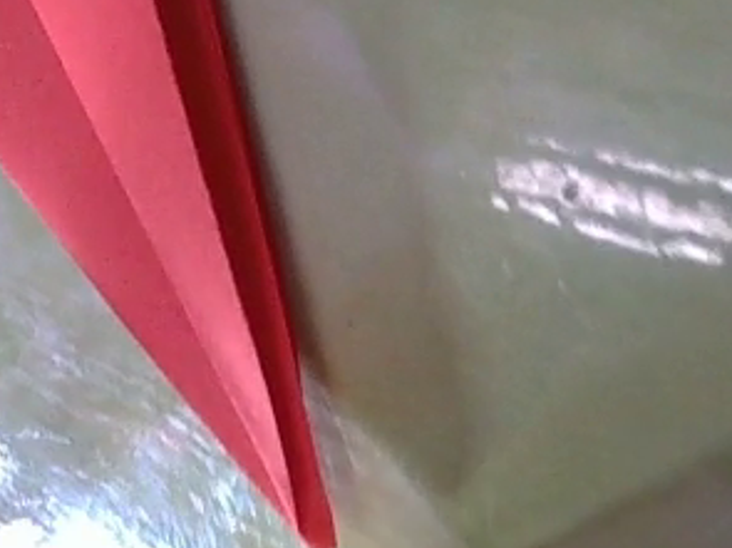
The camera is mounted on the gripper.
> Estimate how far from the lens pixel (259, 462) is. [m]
Depth: 0.103 meters.
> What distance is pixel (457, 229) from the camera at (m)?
I'd estimate 0.076 meters.
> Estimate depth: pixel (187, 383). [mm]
109 millimeters or so.
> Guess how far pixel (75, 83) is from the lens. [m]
Roughly 0.104 meters.
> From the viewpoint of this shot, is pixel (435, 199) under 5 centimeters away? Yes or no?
No.
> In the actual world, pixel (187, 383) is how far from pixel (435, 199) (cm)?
My estimate is 4.5 centimeters.
